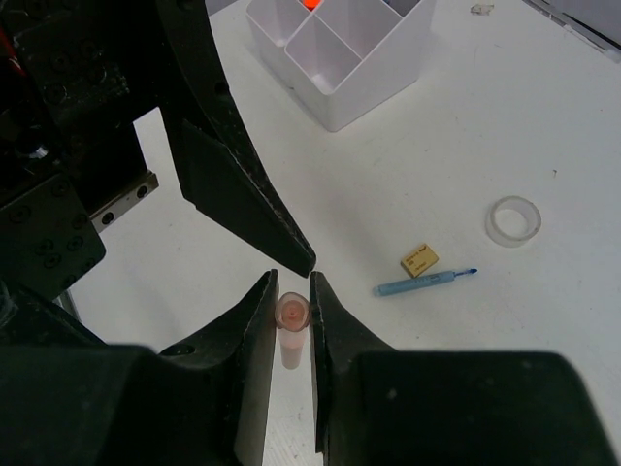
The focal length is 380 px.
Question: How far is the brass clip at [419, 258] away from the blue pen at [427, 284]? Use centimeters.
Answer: 2.7 cm.

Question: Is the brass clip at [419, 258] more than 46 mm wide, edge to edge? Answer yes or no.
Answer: No.

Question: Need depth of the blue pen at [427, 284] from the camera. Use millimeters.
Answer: 384 mm.

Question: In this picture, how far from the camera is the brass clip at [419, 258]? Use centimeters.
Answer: 38.9 cm.

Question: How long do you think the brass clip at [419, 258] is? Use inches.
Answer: 1.4 in.

